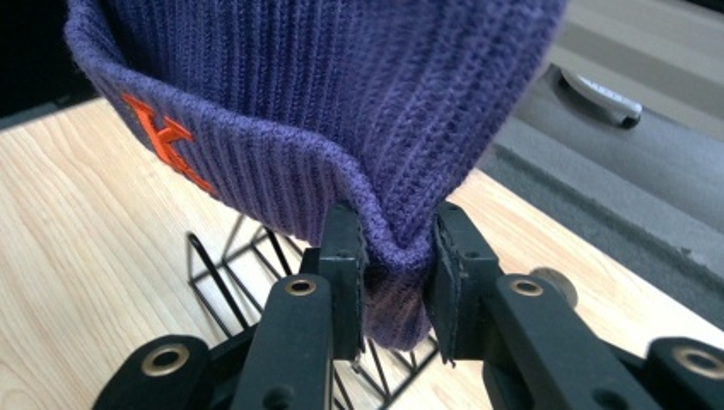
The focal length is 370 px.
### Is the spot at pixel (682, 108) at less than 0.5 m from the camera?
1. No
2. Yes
1. No

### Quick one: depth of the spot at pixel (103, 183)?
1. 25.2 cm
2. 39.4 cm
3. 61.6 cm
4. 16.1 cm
2. 39.4 cm

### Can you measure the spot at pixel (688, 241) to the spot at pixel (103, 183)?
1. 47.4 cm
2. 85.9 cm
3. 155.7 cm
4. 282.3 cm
3. 155.7 cm

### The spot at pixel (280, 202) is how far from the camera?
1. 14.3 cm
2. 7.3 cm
1. 14.3 cm

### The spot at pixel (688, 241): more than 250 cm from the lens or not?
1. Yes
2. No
2. No

